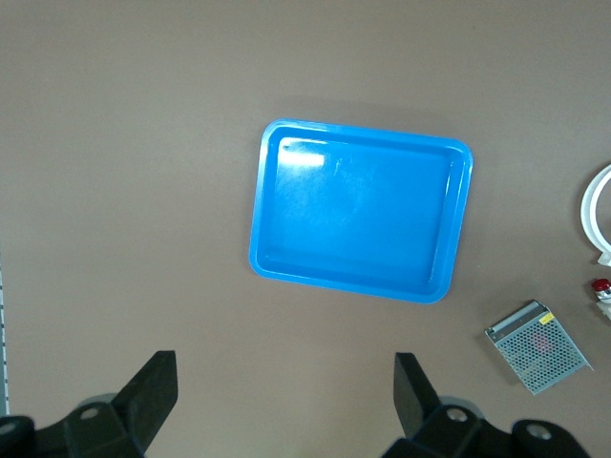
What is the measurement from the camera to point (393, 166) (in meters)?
0.609

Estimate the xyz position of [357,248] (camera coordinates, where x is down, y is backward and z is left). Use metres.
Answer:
(0.026, -0.634, -0.084)

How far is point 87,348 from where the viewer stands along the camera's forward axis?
0.721 meters

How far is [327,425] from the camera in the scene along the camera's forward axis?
684mm

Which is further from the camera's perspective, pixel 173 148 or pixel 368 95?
pixel 173 148

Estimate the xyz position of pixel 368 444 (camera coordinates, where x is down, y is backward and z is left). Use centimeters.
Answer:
(39.1, -68.0, -11.0)

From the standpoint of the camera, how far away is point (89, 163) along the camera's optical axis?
67.0 centimetres

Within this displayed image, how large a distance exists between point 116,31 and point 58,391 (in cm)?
69.9

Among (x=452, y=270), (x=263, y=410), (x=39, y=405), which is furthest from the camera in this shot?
(x=39, y=405)

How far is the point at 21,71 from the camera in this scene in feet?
2.170

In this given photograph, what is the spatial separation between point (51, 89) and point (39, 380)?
56.9cm

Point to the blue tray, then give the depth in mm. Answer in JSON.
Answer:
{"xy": [361, 209], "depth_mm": 625}

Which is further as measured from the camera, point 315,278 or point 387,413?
point 387,413

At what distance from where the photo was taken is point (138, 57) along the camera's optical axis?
0.634m

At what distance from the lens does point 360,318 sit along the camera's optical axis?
650 mm

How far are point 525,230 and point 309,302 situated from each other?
37.9 cm

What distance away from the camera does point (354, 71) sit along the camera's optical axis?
59.8 cm

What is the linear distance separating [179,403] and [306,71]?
2.150ft
